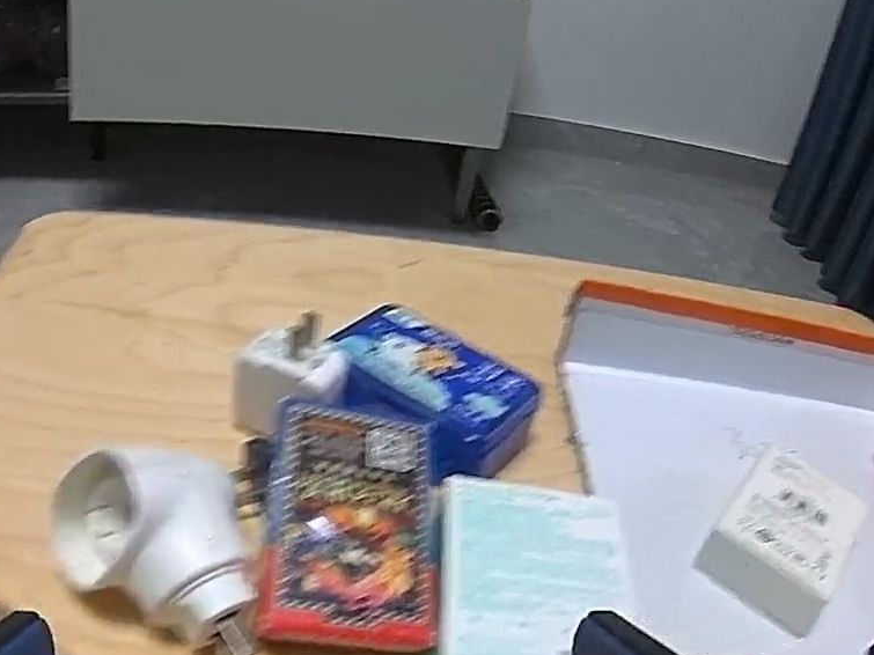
1. With col = int(2 * x / width), which index would the white plug adapter get, column 1 or column 0?
A) column 1
B) column 0
B)
2. If the photo were flipped vertically, which side would the white plug adapter be on, right or left?
A) left
B) right
A)
